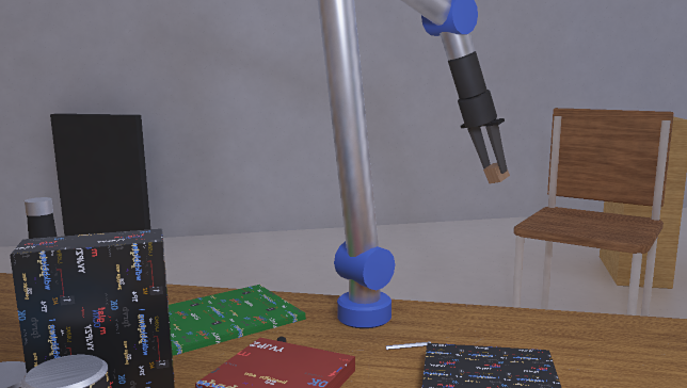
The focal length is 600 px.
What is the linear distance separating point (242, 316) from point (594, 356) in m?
0.528

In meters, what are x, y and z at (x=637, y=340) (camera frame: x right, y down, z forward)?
(0.434, 0.216, 0.862)

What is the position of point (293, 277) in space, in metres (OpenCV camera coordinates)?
(-0.242, 0.411, 2.955)

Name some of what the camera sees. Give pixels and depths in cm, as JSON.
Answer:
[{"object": "box", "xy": [276, 380], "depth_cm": 72.8}, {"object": "book", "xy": [227, 317], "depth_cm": 95.1}]

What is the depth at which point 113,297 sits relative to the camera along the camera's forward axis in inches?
25.84

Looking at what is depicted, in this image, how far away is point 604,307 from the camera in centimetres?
251.5

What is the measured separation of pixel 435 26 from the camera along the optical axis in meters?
1.030

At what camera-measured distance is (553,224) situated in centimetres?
209.1

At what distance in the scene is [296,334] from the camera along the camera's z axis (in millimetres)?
908

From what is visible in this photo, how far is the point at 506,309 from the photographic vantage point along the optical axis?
986mm

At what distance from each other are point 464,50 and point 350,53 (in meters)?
0.285

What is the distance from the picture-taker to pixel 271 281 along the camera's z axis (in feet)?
9.515

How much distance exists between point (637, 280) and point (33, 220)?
5.650 feet

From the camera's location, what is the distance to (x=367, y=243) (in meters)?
0.908
